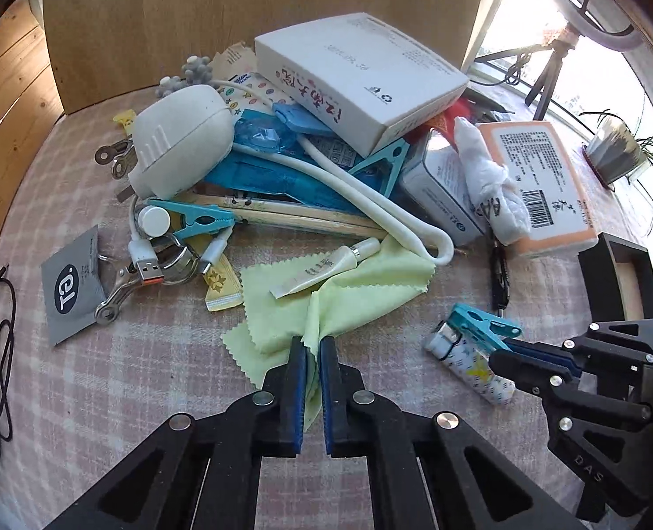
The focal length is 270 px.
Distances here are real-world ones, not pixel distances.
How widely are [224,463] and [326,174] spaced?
12.9 cm

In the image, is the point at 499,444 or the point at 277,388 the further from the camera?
the point at 499,444

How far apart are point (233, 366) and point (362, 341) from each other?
0.067m

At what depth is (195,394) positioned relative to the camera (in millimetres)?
113

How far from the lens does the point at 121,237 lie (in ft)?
0.459

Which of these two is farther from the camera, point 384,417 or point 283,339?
point 283,339

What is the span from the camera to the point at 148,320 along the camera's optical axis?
4.87 inches

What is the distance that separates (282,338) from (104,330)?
11.1 centimetres

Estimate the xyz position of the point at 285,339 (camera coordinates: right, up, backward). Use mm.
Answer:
(-18, -33, -114)

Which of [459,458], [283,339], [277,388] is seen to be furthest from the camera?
[283,339]

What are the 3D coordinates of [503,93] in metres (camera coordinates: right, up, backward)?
(0.265, 0.257, -0.276)

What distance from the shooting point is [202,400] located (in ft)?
0.371

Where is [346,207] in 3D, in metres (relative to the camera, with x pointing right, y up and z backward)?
(0.011, 0.032, -0.146)

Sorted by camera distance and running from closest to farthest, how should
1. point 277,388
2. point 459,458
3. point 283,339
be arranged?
point 459,458
point 277,388
point 283,339

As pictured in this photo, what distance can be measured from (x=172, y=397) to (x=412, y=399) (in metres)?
0.127

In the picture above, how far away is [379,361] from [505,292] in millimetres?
97

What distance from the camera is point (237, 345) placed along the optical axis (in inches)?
4.86

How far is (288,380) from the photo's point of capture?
0.262 ft

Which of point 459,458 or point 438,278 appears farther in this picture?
point 438,278

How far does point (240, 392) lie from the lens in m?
0.117

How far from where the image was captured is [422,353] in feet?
0.451

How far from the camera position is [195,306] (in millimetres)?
131

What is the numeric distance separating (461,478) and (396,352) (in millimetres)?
99
